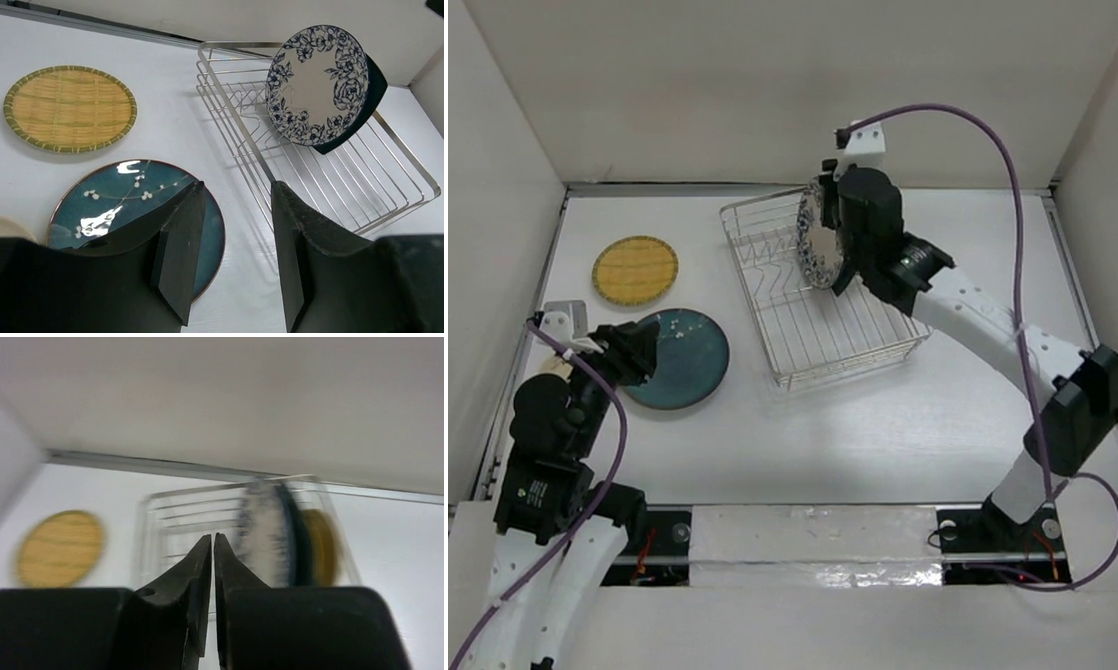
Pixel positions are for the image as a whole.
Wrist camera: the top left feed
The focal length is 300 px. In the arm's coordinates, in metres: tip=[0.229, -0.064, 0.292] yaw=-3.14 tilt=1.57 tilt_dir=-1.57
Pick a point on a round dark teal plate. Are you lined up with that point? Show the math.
Round dark teal plate: pixel (101, 203)
Going straight down, the gripper lands at: (162, 308)
Error right in the image ≈ -0.102 m
Error up in the image ≈ 0.118 m
Image right, in the arm's axes = (cos(yaw), sin(yaw)) = (cos(-3.14), sin(-3.14)) = (-1.000, -0.002)
Image up, in the arm's axes = (-sin(yaw), cos(yaw)) = (0.002, -1.000)
Move = error right * image right + error up * image up = -0.102 * (-1.000, -0.002) + 0.118 * (0.002, -1.000) = (0.102, -0.118) m
New position = tip + move = (0.229, -0.064) + (0.102, -0.118) = (0.331, -0.182) m
Distance to move = sqrt(0.102^2 + (-0.118)^2) = 0.156 m
Lined up (within 0.02 m)? 0.156 >= 0.02, so no
